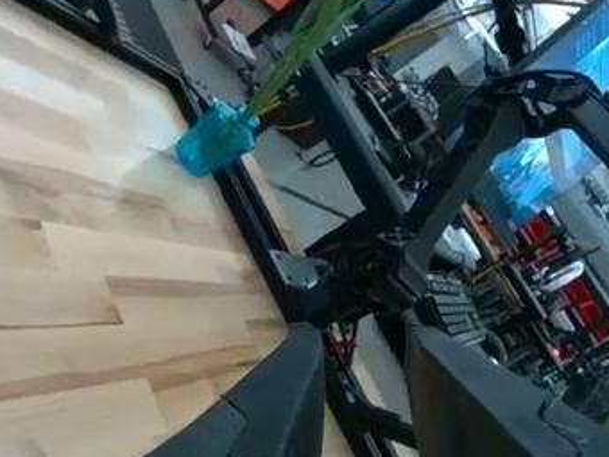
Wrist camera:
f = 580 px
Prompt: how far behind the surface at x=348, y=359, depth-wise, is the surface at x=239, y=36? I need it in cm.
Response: 402.6

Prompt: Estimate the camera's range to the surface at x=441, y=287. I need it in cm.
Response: 113.7

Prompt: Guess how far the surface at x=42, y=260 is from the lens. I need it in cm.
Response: 40.9

